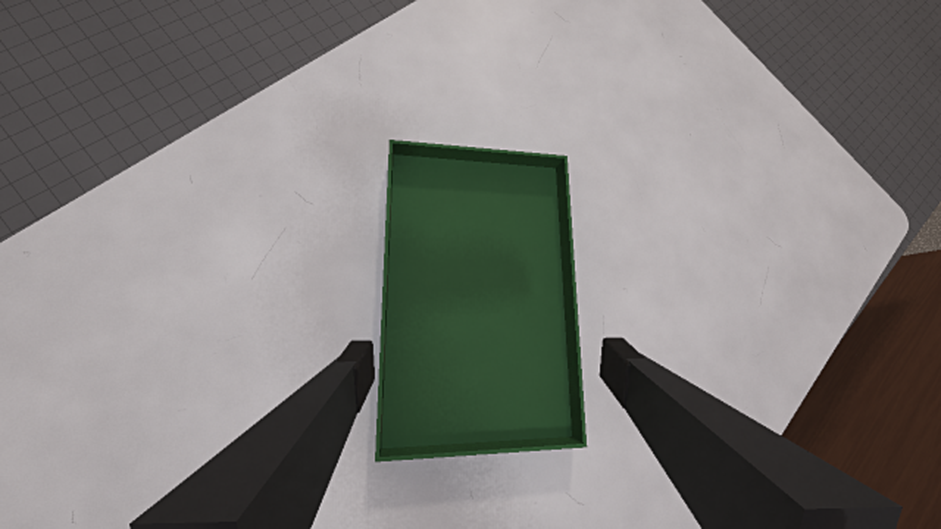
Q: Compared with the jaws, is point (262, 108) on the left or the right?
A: Left!
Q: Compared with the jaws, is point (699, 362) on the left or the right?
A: Right!
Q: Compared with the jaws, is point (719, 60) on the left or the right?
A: Right!
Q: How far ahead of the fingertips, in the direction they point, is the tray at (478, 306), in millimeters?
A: Roughly 85 millimeters.
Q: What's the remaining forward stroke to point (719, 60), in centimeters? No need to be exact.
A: I'd say 21 centimeters.
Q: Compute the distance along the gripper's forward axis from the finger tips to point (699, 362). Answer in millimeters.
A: Roughly 96 millimeters ahead of the tips.
